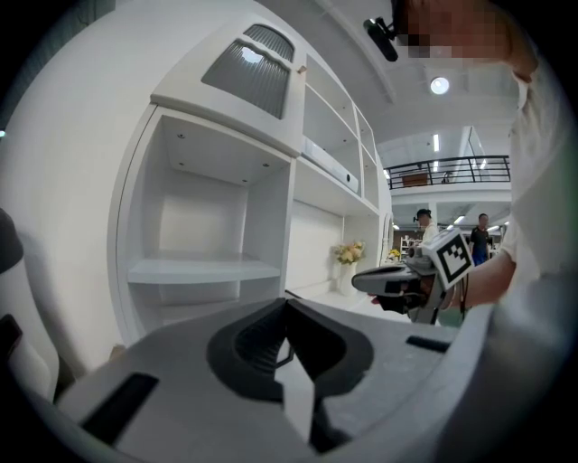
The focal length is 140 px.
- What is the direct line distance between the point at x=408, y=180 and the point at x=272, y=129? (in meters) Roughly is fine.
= 5.33
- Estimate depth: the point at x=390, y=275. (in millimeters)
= 165
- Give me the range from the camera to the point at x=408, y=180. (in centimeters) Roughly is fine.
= 347
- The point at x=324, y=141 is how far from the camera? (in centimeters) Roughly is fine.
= 60
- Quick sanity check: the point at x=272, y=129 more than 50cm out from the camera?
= No.
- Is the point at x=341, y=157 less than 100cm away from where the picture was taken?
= Yes.
